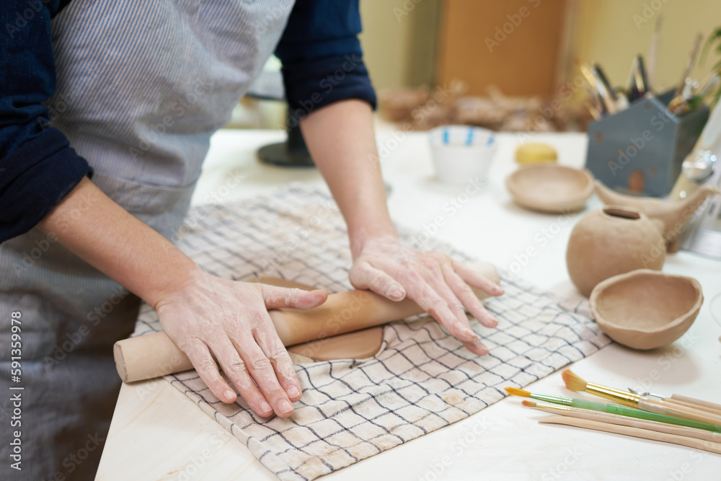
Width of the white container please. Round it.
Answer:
approx. 0.10 meters
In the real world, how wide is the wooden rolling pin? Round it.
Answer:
approx. 0.04 meters
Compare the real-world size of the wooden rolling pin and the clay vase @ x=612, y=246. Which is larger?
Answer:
the wooden rolling pin
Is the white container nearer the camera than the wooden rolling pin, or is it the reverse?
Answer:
the wooden rolling pin
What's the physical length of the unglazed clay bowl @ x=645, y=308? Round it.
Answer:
approx. 0.12 meters
